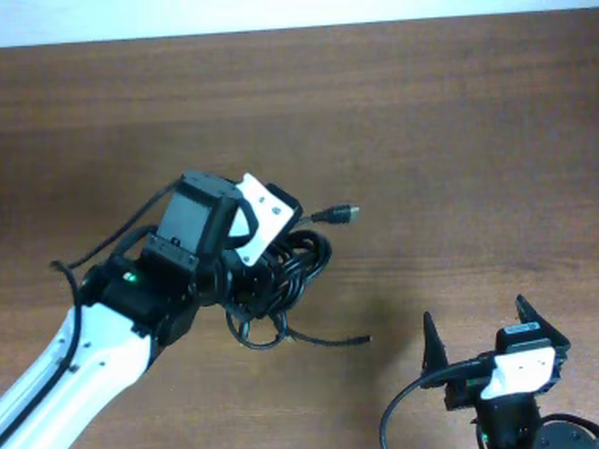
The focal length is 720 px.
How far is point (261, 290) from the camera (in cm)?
69.9
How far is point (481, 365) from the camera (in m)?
0.704
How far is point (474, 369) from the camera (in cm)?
70.3
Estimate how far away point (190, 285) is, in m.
0.598
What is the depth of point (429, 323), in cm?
75.1
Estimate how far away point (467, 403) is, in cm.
73.8
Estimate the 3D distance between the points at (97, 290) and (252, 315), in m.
0.204
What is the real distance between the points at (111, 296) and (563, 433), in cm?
39.2
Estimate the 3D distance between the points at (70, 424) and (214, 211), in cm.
20.7
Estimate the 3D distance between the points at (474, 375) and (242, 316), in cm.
23.3
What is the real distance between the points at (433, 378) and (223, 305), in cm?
22.0
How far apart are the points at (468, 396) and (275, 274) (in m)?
0.226
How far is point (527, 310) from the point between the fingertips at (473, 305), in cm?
5.3
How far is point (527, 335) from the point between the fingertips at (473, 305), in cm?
6.4
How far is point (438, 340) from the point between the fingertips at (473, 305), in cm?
6.8
